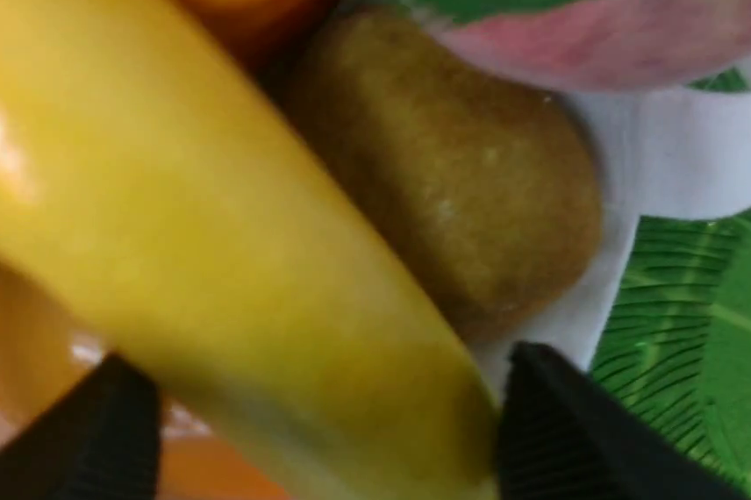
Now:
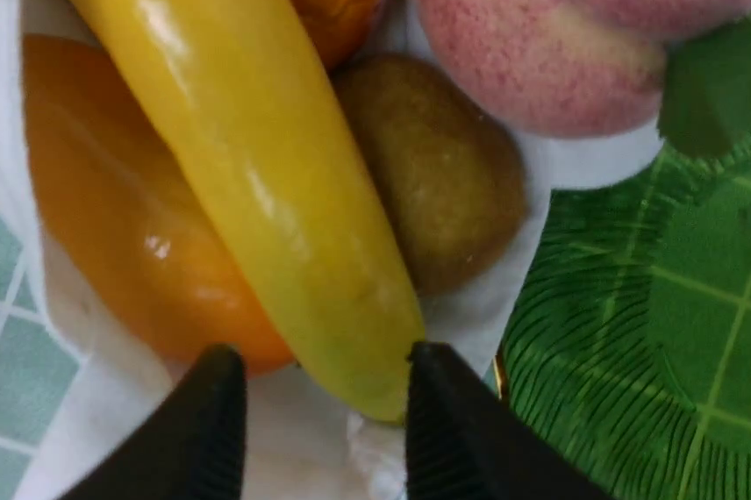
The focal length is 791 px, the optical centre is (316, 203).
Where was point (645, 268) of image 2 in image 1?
[703, 307]
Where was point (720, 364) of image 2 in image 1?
out of view
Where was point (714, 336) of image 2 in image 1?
out of view
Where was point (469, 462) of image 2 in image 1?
on the gripper
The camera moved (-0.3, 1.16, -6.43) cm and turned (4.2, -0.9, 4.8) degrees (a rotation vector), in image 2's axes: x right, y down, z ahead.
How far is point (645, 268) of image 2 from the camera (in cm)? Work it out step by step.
In image 1: (703, 307)
Lens distortion: small
Corrected for the turn = (703, 307) rotated by (-4.2, 0.9, -4.8) degrees = (733, 334)
Shift in x = 733 - 645 = 88 px
Pixels from centre = 733 - 316 = 417 px
Depth = (focal length * move right - pixels from centre * move ahead) / shift = (791 * (-0.3) - 417 * (-6.43)) / 88 = (-237.3 - (-2681.31)) / 88 = 2444.01 / 88 = 27.8 cm
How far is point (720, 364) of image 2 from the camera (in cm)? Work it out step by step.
In image 1: out of view, so can't triangulate
Depth by eye ~ 28.1 cm
